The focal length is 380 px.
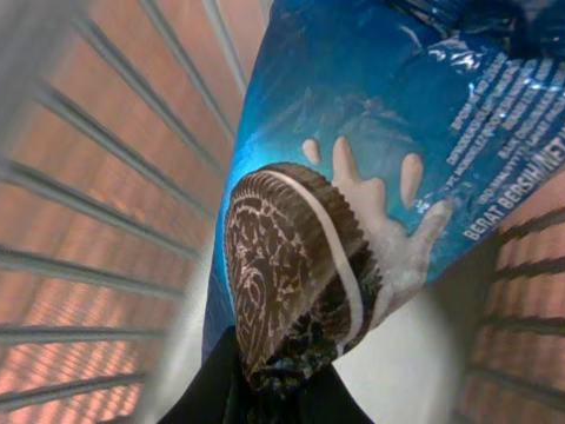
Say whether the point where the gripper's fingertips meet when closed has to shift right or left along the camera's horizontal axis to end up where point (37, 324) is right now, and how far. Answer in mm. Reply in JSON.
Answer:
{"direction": "left", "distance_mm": 119}

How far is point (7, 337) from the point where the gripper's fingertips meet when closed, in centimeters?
15.0

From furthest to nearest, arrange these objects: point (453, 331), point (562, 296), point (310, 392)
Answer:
point (453, 331)
point (562, 296)
point (310, 392)

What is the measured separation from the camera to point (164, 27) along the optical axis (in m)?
0.207

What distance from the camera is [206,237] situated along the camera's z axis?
0.335 metres

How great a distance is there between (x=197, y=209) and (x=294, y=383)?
0.252 m

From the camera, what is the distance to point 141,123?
0.705ft

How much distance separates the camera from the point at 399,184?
6.5 centimetres

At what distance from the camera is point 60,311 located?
200 mm

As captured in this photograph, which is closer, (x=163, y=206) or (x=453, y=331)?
(x=163, y=206)

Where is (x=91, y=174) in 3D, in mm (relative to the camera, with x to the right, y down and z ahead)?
(-99, -19, 192)

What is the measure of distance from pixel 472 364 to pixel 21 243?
298mm

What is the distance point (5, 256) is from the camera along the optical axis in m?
0.160

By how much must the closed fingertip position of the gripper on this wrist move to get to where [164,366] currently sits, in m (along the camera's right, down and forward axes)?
(-0.095, 0.098, 0.224)

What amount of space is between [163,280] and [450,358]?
225 millimetres

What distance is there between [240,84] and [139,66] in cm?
10.7

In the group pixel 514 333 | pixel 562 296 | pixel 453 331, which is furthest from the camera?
pixel 453 331

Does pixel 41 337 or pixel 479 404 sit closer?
pixel 41 337

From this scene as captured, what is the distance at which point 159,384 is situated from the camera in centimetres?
31.7

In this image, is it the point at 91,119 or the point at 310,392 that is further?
the point at 91,119

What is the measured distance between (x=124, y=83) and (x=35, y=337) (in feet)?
0.459

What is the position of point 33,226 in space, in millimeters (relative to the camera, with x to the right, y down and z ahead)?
(-115, 7, 169)

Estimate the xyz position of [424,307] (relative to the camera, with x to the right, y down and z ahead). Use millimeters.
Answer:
(109, 74, 302)

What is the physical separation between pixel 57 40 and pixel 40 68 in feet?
0.046

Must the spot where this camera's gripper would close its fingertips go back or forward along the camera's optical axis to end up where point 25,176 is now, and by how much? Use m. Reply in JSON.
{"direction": "forward", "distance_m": 0.063}

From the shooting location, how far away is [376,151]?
67 millimetres

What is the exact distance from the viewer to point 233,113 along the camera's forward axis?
1.013 ft
